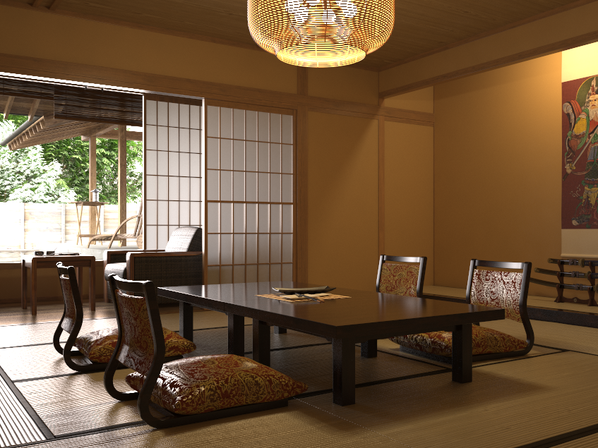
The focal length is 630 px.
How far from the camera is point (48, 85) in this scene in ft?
21.8

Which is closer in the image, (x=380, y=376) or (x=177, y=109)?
(x=380, y=376)

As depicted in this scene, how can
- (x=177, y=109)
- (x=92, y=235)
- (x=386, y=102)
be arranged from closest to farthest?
(x=386, y=102) → (x=92, y=235) → (x=177, y=109)

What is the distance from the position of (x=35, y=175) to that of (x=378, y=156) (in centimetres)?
1255

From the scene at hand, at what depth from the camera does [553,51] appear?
501 cm

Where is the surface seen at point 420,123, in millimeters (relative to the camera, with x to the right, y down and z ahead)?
(1387, -1144, 7144)

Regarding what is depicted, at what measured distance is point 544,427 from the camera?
90.7 inches

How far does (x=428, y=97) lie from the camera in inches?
285

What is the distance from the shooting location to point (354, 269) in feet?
21.7

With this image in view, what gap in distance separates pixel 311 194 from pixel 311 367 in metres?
3.18

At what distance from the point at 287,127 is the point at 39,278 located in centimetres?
473

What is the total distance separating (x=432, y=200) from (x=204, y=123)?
292cm

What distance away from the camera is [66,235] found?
1252cm

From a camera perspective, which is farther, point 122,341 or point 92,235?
point 92,235

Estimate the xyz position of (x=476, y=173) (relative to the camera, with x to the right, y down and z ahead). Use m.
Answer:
(1.91, -0.55, 6.72)

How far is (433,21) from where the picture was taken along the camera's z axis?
5303 millimetres

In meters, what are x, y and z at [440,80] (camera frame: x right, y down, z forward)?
(1.37, -1.38, 6.03)

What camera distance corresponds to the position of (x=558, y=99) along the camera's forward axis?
5881 millimetres

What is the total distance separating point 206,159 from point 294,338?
7.23 feet

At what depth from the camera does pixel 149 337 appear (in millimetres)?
2355

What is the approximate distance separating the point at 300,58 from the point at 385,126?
3.28 meters

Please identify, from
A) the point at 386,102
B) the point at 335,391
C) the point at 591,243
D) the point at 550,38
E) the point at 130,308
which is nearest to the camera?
the point at 130,308

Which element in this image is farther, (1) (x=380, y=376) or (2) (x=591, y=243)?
(2) (x=591, y=243)
